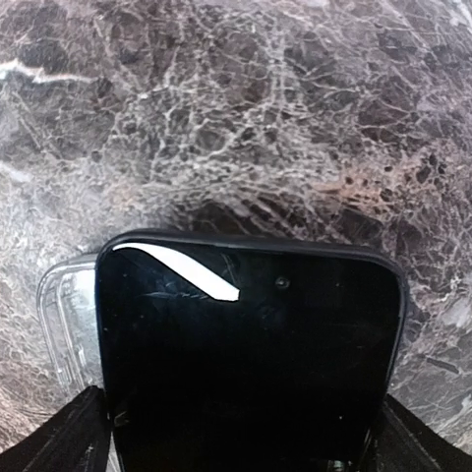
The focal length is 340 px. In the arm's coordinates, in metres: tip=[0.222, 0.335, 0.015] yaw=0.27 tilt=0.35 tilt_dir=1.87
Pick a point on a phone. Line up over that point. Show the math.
Phone: pixel (248, 348)
Where the gripper would land: (233, 407)
Offset right in the image ≈ 0.004 m
Offset up in the image ≈ 0.026 m
Image right, in the arm's axes = (cos(yaw), sin(yaw)) = (cos(0.27), sin(0.27)) = (0.964, 0.267)
Image up, in the arm's axes = (-sin(yaw), cos(yaw)) = (-0.267, 0.964)
Move = offset right · image right + offset up · image up = 0.004 · (0.964, 0.267) + 0.026 · (-0.267, 0.964) = (-0.003, 0.026) m
Goal = tip + move = (0.222, 0.335) + (-0.003, 0.026) = (0.219, 0.361) m
Distance to move = √((-0.003)² + 0.026²) = 0.026 m
Lined up before the move (within 0.02 m)? 0.026 ≥ 0.02, so no
